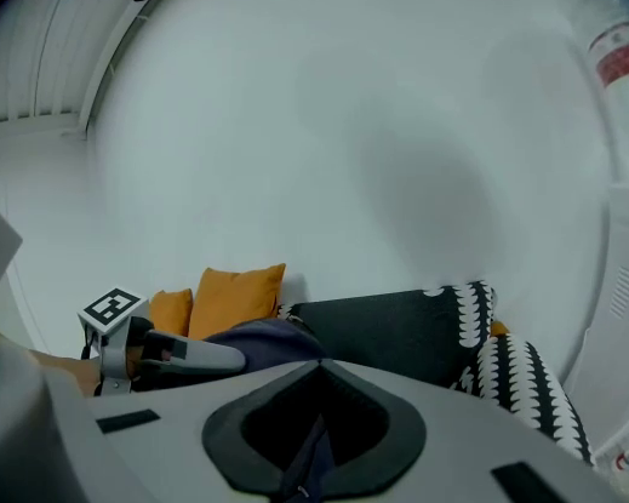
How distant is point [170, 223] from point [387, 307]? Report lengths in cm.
90.6 centimeters.
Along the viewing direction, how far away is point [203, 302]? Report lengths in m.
0.527 meters.
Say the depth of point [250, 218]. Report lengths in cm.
52.6 centimeters.
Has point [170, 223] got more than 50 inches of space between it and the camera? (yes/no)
No.
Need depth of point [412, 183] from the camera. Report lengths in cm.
35.0 centimeters.
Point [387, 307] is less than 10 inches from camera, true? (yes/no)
No.
